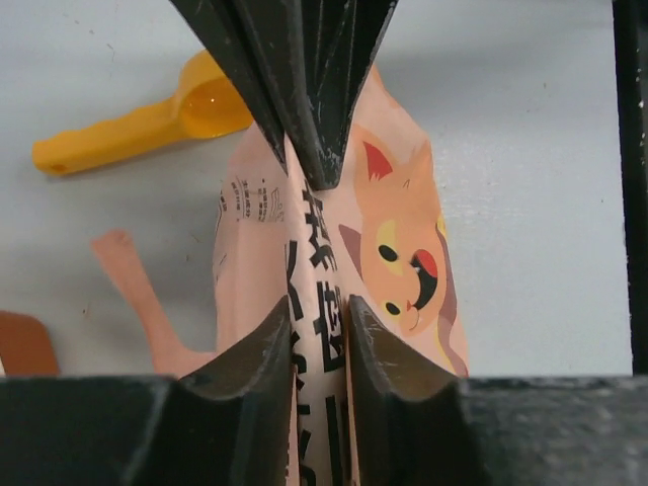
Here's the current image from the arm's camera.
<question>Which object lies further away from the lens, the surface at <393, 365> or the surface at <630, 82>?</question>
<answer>The surface at <630, 82>.</answer>
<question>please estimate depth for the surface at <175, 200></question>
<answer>0.293 m.</answer>
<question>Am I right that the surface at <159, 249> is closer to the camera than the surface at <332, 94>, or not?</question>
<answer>No.</answer>
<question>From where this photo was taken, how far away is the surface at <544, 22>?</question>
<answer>0.308 m.</answer>
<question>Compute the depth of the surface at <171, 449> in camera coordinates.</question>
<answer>0.031 m.</answer>
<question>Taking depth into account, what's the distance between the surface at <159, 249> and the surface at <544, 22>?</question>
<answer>0.344 m.</answer>
